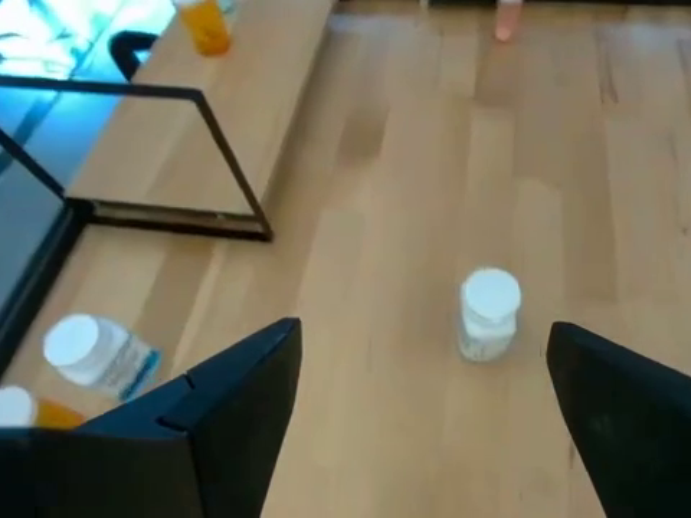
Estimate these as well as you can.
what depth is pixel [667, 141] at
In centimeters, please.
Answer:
Around 45.8 cm
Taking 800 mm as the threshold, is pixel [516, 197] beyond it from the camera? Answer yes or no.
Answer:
No
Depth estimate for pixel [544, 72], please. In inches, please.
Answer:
Around 20.8 in
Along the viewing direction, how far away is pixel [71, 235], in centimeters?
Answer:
Around 48.9 cm
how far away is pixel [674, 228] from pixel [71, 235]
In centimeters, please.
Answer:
Around 58.7 cm
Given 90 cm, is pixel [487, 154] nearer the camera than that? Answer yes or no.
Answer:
Yes
